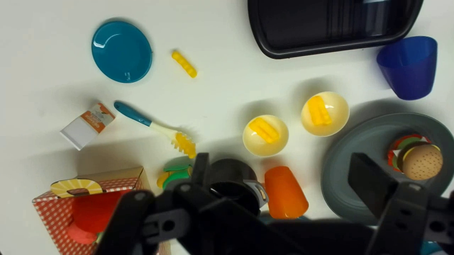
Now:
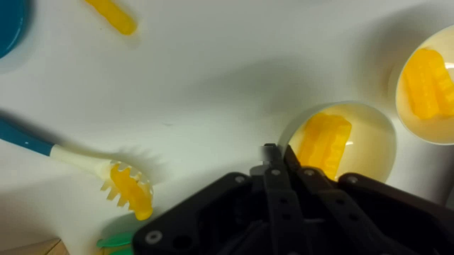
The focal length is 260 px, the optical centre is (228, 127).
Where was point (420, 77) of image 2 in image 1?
[313, 108]
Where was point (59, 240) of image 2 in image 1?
[142, 167]
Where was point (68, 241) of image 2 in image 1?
[147, 168]
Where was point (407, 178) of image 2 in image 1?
[311, 149]
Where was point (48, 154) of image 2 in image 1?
[149, 126]
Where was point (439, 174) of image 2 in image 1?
[325, 149]
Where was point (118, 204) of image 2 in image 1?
[179, 151]
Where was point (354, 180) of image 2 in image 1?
on the gripper
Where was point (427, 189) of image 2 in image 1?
[320, 155]
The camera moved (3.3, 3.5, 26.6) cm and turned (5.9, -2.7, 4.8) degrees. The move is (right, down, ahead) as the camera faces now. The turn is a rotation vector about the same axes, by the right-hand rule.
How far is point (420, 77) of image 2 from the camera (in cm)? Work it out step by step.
Same point in image 1: (313, 108)
Lens distortion: small
Corrected for the turn = (313, 108) rotated by (-5.9, 2.7, -4.8) degrees = (326, 127)
Shift in x = 326 - 420 = -94 px
Pixels from centre = 326 - 228 = 98 px
Depth = (focal length * move right - pixels from centre * move ahead) / shift = (260 * 3.3 - 98 * 26.6) / (-94) = (858 - 2606.8) / (-94) = -1748.8 / (-94) = 18.6 cm
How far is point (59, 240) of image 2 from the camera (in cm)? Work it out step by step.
Same point in image 1: (142, 167)
Lens distortion: small
Corrected for the turn = (142, 167) rotated by (-5.9, 2.7, -4.8) degrees = (158, 201)
Shift in x = 158 - 59 = 99 px
Pixels from centre = 158 - 228 = -70 px
Depth = (focal length * move right - pixels from centre * move ahead) / shift = (260 * 3.3 - (-70) * 26.6) / 99 = (858 - (-1862)) / 99 = 2720 / 99 = 27.5 cm
